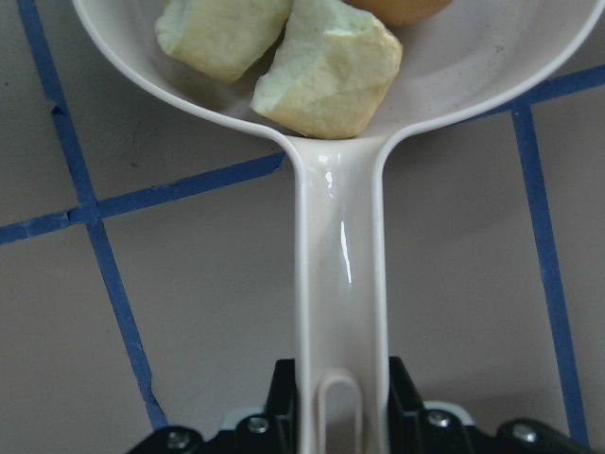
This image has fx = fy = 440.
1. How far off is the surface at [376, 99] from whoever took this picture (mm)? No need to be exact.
I'd estimate 189mm.
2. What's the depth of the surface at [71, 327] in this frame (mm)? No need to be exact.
About 256mm.
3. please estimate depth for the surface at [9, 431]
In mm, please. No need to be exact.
It's 267mm away.
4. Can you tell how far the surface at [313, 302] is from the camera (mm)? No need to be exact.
Looks like 139mm.
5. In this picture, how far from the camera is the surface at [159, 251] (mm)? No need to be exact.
That's 247mm.
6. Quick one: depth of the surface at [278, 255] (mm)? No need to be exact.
Around 244mm.
